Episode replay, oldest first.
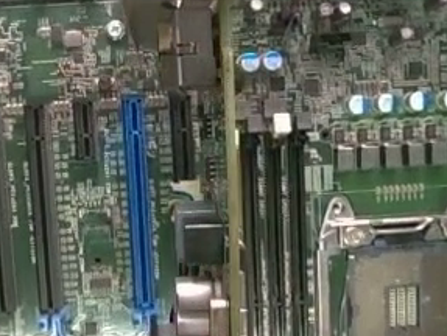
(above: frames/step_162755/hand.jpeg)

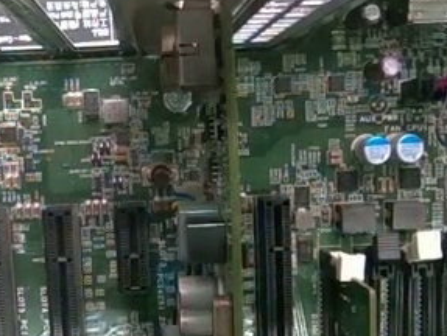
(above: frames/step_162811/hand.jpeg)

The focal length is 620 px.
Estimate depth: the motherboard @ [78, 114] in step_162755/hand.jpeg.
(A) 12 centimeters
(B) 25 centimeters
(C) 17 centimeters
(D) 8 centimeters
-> (B) 25 centimeters
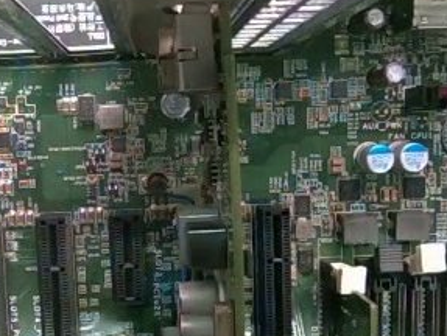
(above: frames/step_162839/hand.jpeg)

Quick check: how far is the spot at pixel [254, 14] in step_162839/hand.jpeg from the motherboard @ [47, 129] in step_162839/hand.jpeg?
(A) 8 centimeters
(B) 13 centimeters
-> (A) 8 centimeters
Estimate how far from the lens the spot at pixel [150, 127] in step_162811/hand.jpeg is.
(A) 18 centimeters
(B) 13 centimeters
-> (A) 18 centimeters
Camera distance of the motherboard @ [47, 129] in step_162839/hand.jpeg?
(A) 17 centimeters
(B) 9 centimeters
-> (A) 17 centimeters
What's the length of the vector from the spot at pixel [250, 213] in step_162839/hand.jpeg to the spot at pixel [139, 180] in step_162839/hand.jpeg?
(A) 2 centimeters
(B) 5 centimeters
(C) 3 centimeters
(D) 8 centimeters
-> (C) 3 centimeters
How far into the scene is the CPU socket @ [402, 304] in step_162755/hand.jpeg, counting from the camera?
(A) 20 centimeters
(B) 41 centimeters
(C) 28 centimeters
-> (C) 28 centimeters
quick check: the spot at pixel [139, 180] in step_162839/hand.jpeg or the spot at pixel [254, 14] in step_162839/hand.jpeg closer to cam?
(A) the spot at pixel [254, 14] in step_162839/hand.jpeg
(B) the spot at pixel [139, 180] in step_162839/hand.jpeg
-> (A) the spot at pixel [254, 14] in step_162839/hand.jpeg
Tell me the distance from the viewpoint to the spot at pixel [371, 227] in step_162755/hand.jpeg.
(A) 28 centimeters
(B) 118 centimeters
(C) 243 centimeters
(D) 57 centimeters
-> (A) 28 centimeters
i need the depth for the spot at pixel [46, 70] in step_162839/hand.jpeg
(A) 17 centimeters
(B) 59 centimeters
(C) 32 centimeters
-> (A) 17 centimeters
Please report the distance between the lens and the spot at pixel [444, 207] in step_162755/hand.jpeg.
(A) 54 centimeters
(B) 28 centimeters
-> (B) 28 centimeters
